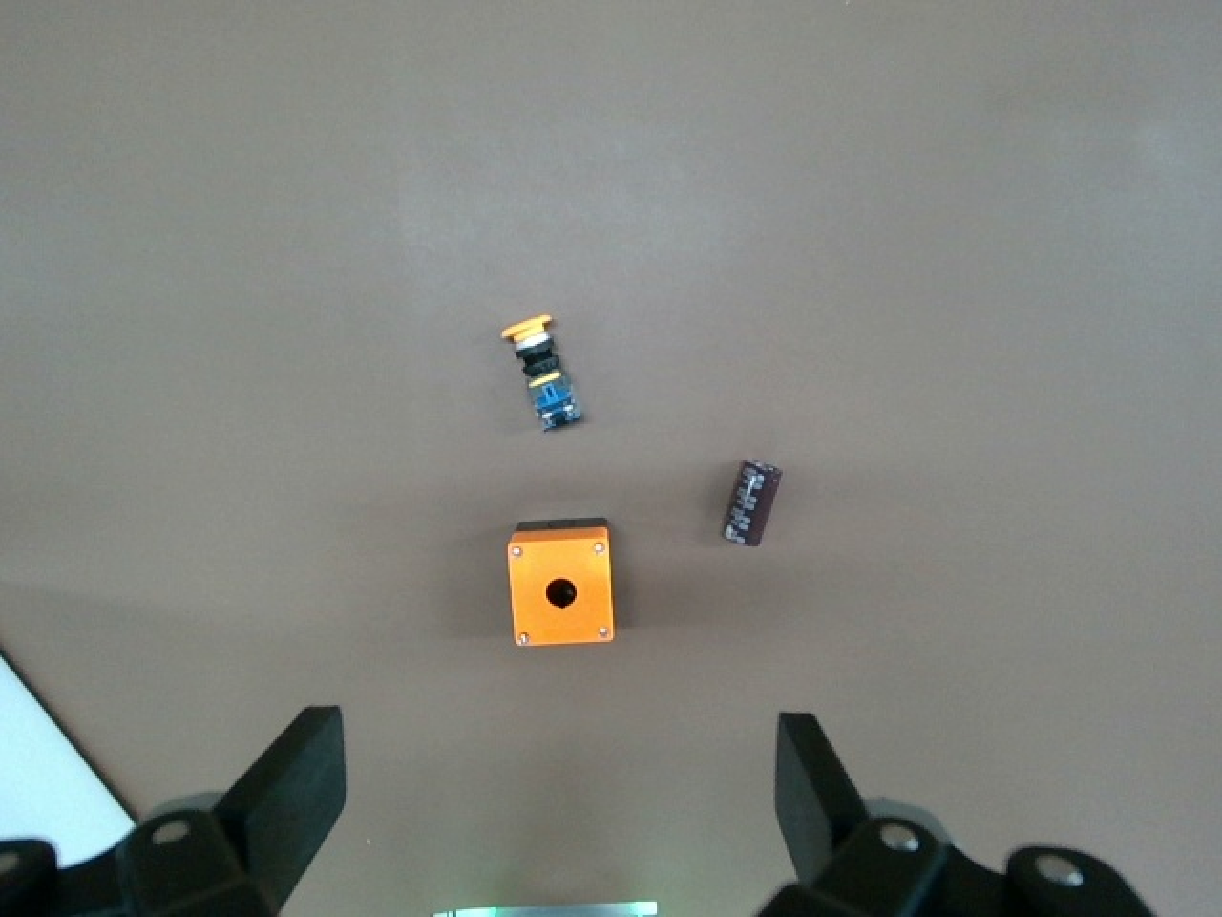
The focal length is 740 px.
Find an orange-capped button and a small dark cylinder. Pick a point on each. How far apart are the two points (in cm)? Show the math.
Orange-capped button: at (543, 377), depth ≈ 52.9 cm
Small dark cylinder: at (751, 503), depth ≈ 55.7 cm
Offset in the image plane ≈ 17.9 cm
Depth offset = 55.7 - 52.9 = 2.8 cm
Distance = √(offset in the image plane² + depth offset²) = √(17.9² + 2.8²) = 18.1 cm
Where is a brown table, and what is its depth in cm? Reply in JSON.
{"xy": [917, 230], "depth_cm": 54.6}
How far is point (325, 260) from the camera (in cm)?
54.2
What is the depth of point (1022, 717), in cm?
62.1
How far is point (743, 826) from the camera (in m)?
0.634
